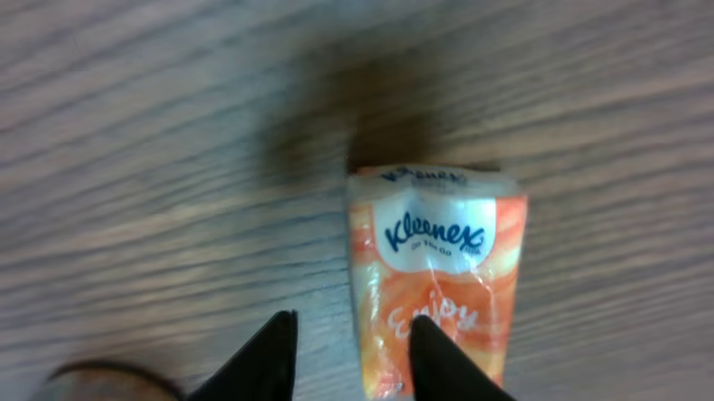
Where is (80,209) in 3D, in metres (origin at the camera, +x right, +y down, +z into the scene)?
(-0.092, 0.004, 0.121)

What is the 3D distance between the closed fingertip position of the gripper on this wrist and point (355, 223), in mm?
28

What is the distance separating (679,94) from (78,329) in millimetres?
228

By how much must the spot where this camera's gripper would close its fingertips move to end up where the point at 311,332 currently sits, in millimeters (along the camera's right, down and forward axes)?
(-17, 19, 50)

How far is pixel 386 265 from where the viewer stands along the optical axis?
0.100 m

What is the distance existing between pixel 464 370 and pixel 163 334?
4.97 inches

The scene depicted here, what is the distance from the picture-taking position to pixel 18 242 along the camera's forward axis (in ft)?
0.409

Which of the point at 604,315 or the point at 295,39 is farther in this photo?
the point at 604,315

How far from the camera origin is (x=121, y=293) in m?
0.134

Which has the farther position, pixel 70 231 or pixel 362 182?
pixel 70 231

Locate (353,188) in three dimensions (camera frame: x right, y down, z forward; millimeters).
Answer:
(0, -3, 100)

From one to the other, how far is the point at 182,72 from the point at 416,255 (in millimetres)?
86

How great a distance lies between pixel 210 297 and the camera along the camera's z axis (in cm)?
13.7

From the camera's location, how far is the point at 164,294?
0.443 ft

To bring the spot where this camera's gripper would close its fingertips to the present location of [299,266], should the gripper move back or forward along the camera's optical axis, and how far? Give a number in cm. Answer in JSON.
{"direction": "forward", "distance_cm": 3.8}

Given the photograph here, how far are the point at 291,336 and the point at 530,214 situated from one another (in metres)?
0.091

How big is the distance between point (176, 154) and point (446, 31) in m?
0.090

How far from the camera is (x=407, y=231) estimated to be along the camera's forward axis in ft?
0.320

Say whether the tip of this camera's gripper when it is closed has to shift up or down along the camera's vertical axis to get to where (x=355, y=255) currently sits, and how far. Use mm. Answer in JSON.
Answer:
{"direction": "up", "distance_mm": 19}

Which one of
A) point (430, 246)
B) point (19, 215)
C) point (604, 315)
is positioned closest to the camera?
point (430, 246)

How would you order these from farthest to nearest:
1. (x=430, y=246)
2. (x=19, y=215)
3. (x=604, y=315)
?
(x=604, y=315), (x=19, y=215), (x=430, y=246)

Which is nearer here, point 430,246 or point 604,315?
point 430,246

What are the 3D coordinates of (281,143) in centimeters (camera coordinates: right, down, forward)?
(-2.3, -1.8, 11.5)

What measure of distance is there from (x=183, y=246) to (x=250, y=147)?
0.045m

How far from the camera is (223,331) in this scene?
14.3 cm

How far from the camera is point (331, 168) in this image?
0.118 metres

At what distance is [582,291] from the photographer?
142mm
